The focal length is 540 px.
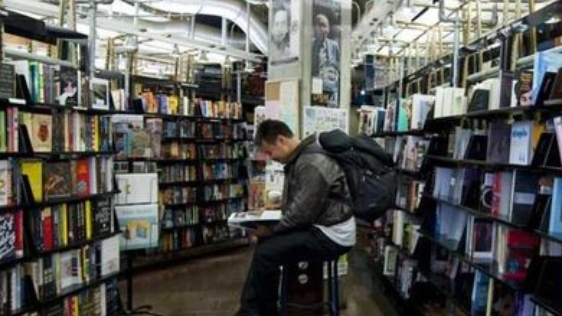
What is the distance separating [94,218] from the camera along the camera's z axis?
442 centimetres

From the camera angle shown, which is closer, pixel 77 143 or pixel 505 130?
pixel 505 130

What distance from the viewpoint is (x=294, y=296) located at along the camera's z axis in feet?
13.5

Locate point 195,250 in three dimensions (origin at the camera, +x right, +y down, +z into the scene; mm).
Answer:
(-1086, 1219, 7514)

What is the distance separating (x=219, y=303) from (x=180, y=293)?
581mm

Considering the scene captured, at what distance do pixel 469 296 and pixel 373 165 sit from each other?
115 cm

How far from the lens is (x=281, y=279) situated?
3.56 metres

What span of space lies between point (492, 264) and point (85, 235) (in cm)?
296

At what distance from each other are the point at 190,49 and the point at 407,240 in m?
5.01

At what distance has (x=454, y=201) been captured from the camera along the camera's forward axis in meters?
3.92

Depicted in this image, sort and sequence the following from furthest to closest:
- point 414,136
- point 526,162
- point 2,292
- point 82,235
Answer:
1. point 414,136
2. point 82,235
3. point 2,292
4. point 526,162

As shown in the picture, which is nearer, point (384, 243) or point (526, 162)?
point (526, 162)

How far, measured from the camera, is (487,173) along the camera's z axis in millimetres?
3441

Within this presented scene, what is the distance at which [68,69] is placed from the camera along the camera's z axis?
4149 millimetres

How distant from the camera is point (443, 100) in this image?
4.20 meters

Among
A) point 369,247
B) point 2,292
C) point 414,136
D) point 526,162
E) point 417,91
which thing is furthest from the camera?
point 369,247

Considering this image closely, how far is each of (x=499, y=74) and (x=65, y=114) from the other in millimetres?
3052

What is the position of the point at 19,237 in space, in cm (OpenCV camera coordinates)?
(-160, 49, 371)

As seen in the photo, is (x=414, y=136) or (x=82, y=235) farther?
(x=414, y=136)

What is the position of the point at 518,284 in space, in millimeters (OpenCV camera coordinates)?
(1353, 726, 2918)

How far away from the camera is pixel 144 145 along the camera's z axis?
269 inches

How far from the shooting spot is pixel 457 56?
4.31 m

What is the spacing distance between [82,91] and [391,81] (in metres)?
5.19
